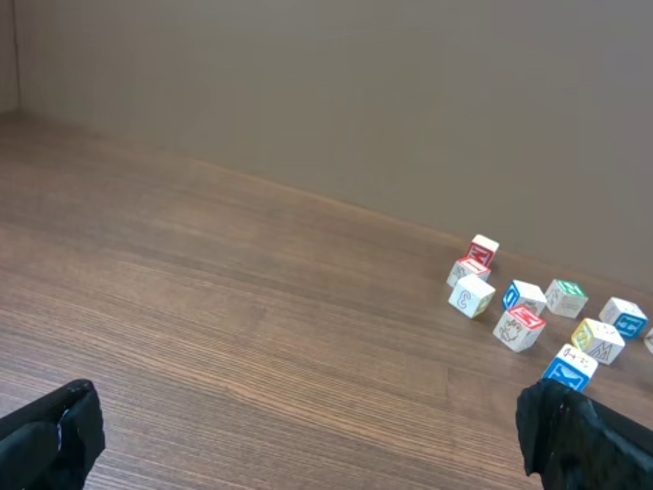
Q1. What's the depth to the surface at (233, 316) (m)? Tell me briefly.
A1. The surface at (233, 316) appears at a camera distance of 0.370 meters.

Q2. What's the depth to the surface at (650, 458) (m)? Tell me briefly.
A2. The surface at (650, 458) appears at a camera distance of 0.063 meters.

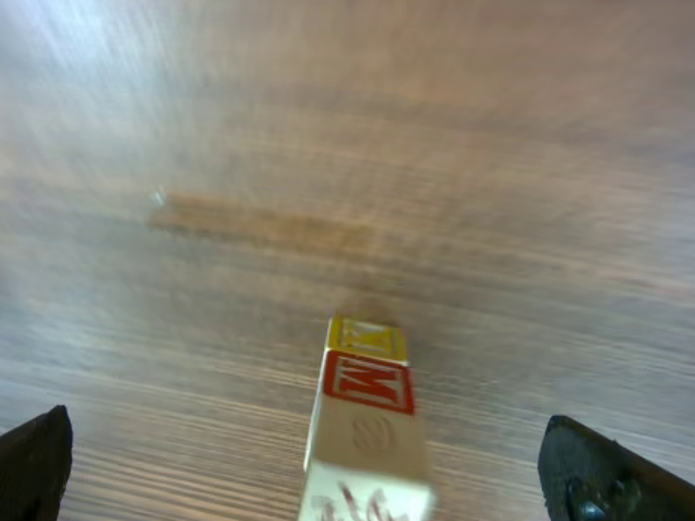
Q3. What's the depth to the surface at (362, 194) (m)? Tell me briefly.
A3. The surface at (362, 194) appears at a camera distance of 0.176 meters.

Q4. What's the depth to the surface at (458, 394) (m)? Tell me briefly.
A4. The surface at (458, 394) appears at a camera distance of 0.201 meters.

